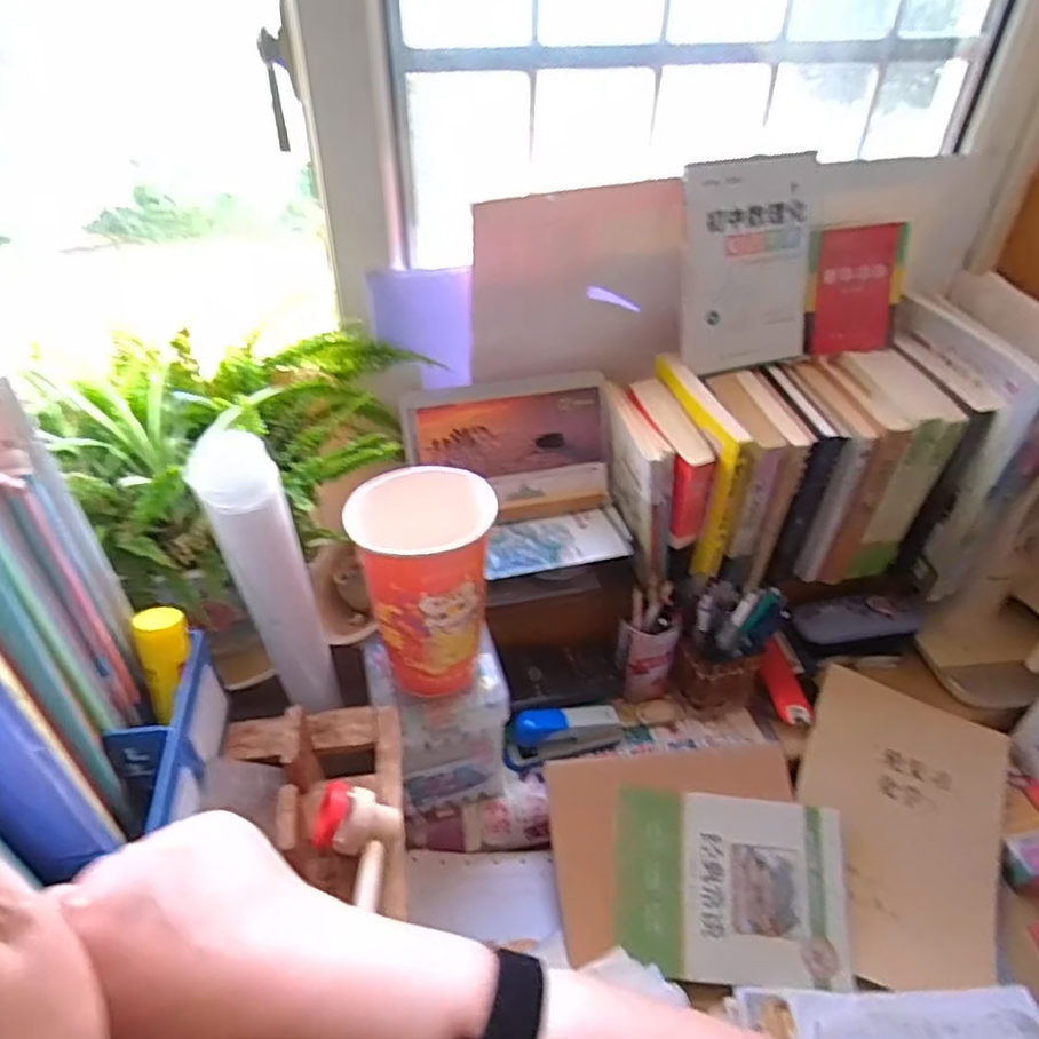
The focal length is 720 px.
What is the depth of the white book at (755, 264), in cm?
74.7
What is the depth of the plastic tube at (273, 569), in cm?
58.5
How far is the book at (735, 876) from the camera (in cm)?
70.0
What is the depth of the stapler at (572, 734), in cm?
76.9
